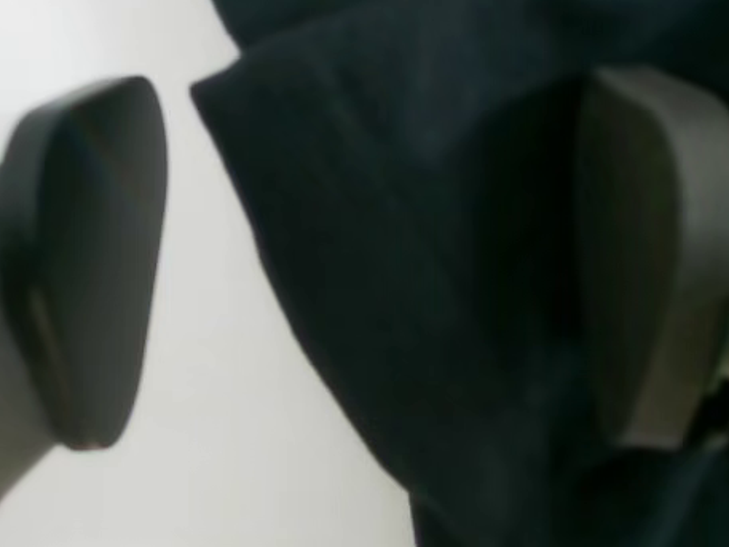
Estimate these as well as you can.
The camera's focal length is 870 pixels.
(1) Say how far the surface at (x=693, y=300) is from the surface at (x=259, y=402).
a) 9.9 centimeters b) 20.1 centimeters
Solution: a
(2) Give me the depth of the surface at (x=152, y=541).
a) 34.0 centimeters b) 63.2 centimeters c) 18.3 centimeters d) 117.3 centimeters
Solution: c
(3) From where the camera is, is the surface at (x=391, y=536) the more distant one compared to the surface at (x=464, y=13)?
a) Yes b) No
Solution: a
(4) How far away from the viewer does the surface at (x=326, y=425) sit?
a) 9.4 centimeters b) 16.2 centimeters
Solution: b
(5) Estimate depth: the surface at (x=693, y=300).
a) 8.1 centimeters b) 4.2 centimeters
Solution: a
